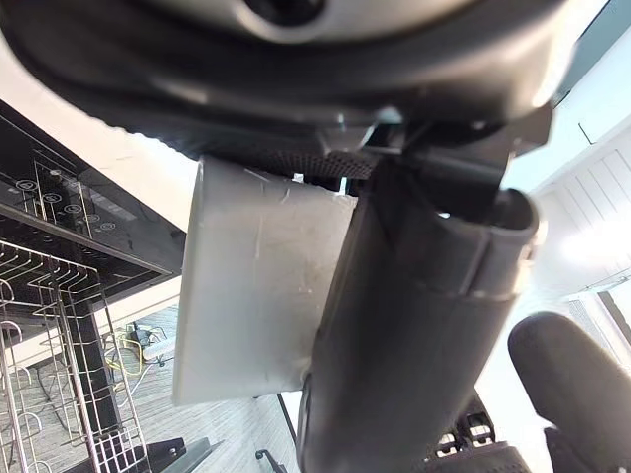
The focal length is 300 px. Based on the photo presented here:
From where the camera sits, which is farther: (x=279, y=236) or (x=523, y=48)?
(x=279, y=236)

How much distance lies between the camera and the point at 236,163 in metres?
0.079

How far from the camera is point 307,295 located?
0.296ft

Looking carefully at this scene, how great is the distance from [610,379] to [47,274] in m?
0.621

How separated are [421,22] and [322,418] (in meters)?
0.079

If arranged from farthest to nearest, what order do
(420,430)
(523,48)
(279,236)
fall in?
(279,236) > (420,430) > (523,48)

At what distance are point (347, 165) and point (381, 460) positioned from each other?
0.068 m

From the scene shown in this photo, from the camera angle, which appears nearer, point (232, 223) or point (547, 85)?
point (547, 85)

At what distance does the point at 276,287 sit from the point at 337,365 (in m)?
0.030

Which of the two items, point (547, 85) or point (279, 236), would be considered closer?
point (547, 85)

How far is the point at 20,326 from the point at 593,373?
2.350 ft

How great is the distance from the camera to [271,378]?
92 millimetres

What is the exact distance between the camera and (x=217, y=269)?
8.3 centimetres

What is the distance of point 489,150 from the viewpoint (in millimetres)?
50

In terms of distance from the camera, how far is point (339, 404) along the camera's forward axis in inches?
2.63

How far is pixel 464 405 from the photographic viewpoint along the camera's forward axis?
6.3cm

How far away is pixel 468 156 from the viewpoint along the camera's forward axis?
0.164 ft

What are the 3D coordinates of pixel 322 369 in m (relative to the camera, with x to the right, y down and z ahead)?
(0.002, 0.032, 0.071)

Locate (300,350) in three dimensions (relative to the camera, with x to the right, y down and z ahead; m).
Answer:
(-0.005, 0.035, 0.092)

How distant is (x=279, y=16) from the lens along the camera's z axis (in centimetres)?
4.0

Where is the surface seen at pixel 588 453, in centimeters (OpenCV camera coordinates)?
(7.4, 5.8, 7.5)

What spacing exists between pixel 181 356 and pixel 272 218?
0.047m

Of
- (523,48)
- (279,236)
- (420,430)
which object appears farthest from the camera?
(279,236)
